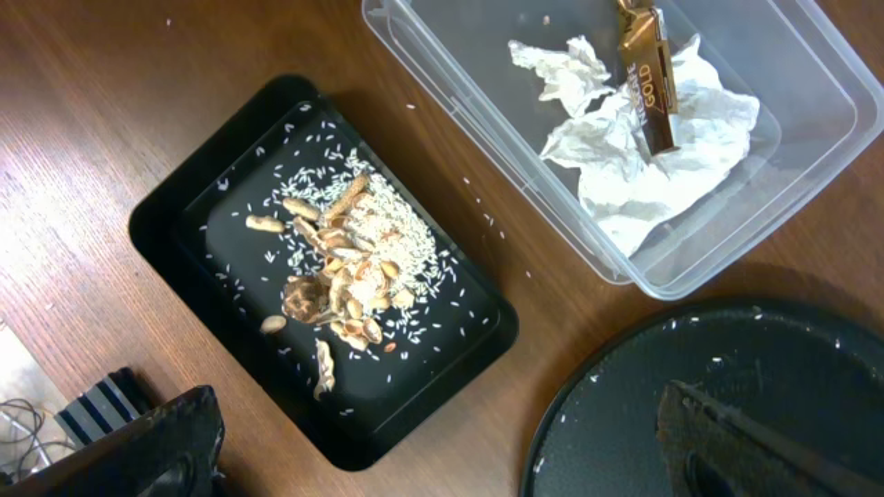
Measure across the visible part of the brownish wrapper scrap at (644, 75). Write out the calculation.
Physical size ≈ 3.3 cm
Endpoints: (628, 79), (671, 70)
Size in the image = √((671 - 628)² + (79 - 70)²) = 44 px
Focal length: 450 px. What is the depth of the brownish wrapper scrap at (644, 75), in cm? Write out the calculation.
Distance from the camera = focal length × physical size / size in the image = 450 × 3.3 / 44 = 33.8 cm
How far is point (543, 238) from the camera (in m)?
0.378
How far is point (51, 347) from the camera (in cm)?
38.4
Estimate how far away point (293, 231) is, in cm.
36.6
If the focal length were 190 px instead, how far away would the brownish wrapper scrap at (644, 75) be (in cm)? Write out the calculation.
Distance from the camera = focal length × physical size / size in the image = 190 × 3.3 / 44 = 14.2 cm
